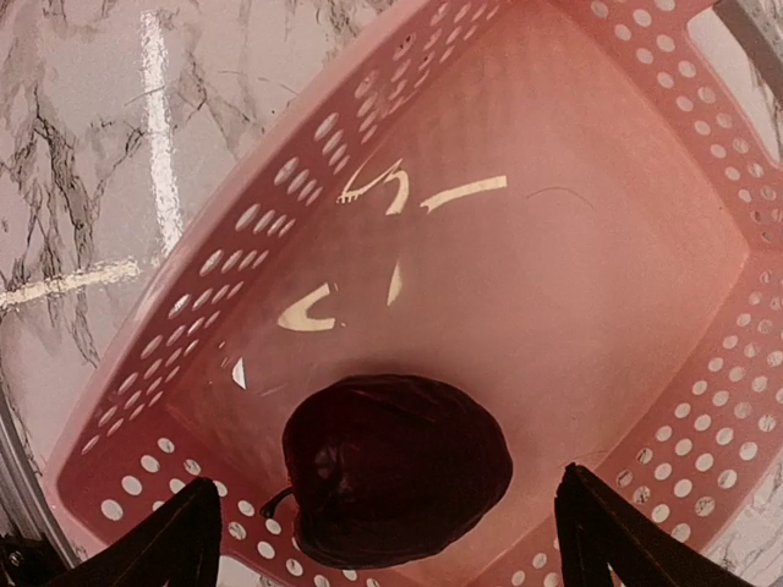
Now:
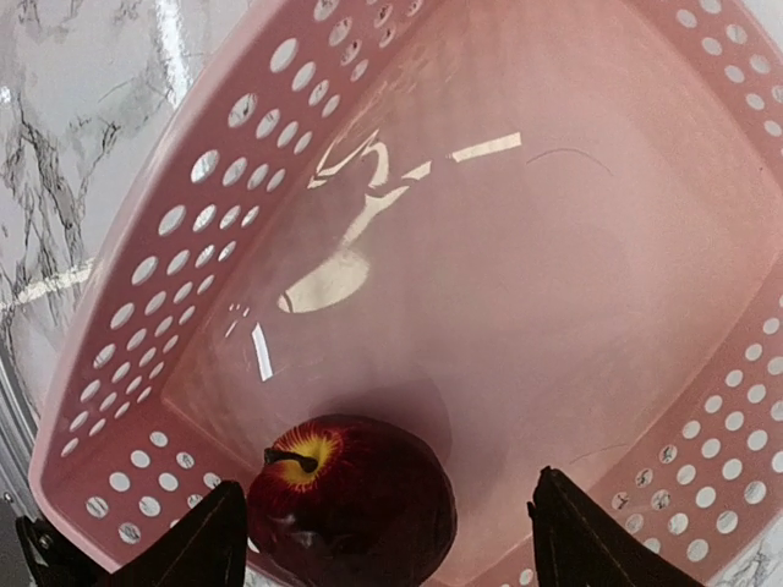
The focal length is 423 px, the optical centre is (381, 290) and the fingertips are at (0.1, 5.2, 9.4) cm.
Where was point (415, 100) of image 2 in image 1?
[434, 137]
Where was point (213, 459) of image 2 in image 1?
[219, 467]
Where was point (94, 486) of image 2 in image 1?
[107, 488]
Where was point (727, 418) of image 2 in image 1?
[696, 421]
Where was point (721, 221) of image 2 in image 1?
[684, 253]
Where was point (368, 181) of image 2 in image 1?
[389, 206]
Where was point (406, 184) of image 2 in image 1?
[422, 211]
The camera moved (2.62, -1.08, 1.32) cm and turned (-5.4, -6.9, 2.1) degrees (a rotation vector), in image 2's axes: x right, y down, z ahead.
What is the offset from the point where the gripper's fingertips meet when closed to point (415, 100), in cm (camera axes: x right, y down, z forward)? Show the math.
Match in image 1: (434, 137)
Lens distortion: small
Corrected for the turn = (434, 137) rotated by (5.4, 6.9, -2.1) degrees = (483, 83)
Parallax in x = 483 − 415 = 68 px
Pixels from centre = 483 − 381 = 102 px
Depth = (focal length × move right − pixels from centre × move ahead) ÷ parallax = (423 × 2.62 − 102 × 1.32) ÷ 68 = (1108.26 − 134.64) ÷ 68 = 973.62 ÷ 68 = 14.3 cm
Right of the camera ≈ 1.2 cm
Down from the camera ≈ -6.9 cm
Offset = (right, down, depth) − fingertips = (1.2, -6.9, 14.3) − (0.1, 5.2, 9.4) = (1.1, -12.1, 4.9) cm
Between the fingers? no
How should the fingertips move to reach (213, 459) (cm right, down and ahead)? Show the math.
Match in image 1: (219, 467)
Lens distortion: noticeable, but triangulation still works here
Corrected for the turn = (219, 467) rotated by (5.4, 6.9, -2.1) degrees = (285, 421)
Parallax in x = 285 − 213 = 72 px
Pixels from centre = 285 − 381 = -96 px
Depth = (focal length × move right − pixels from centre × move ahead) ÷ parallax = (423 × 2.62 − (-96) × 1.32) ÷ 72 = (1108.26 − (-126.72)) ÷ 72 = 1234.98 ÷ 72 = 17.2 cm
Right of the camera ≈ -7.7 cm
Down from the camera ≈ 7.7 cm
Offset = (right, down, depth) − fingertips = (-7.7, 7.7, 17.2) − (0.1, 5.2, 9.4) = (-7.8, 2.5, 7.8) cm
Between the fingers? no
